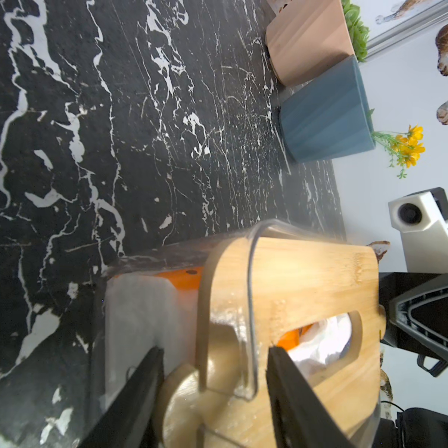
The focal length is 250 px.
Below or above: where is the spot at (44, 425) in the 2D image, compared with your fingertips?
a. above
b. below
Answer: b
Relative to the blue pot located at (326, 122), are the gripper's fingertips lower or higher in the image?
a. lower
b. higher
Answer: a
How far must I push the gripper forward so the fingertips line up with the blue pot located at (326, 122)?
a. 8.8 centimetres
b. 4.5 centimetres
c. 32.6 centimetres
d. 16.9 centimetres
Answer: c
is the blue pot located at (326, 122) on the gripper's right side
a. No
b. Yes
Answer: b
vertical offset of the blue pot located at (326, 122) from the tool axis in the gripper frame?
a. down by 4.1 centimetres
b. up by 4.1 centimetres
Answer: b
